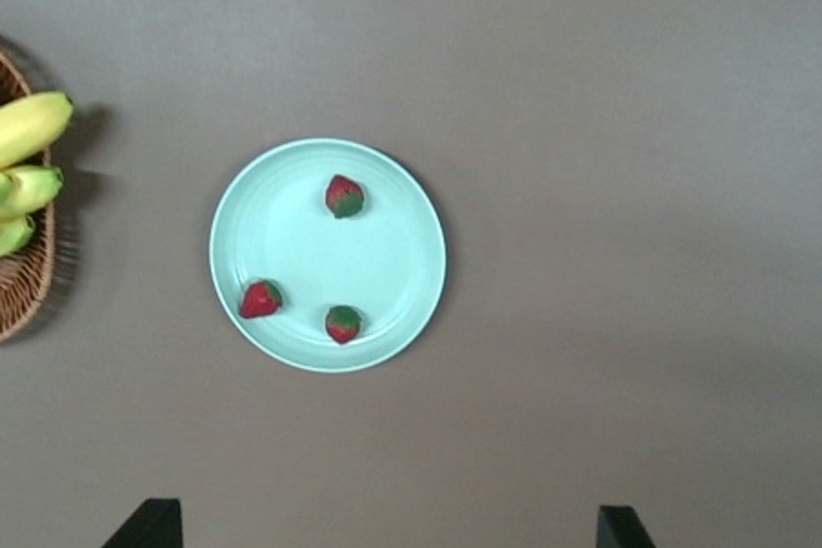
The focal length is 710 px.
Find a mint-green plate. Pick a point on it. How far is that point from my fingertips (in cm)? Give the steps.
Where the fingertips would meet: pixel (390, 545), depth ≈ 16.4 cm
Mint-green plate: pixel (375, 261), depth ≈ 61.1 cm
Ahead = object depth − fingertip depth = 61.1 − 16.4 = 44.7 cm
Right of the fingertips ≈ -4.1 cm
Down from the fingertips ≈ -7.8 cm
Total distance = √(ahead² + right² + down²) = √(44.7² + (-4.1)² + (-7.8)²) = 45.6 cm
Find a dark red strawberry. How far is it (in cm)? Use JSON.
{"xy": [342, 197], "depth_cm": 58.0}
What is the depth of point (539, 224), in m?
0.603
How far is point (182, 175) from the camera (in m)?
0.603
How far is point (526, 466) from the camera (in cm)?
65.4
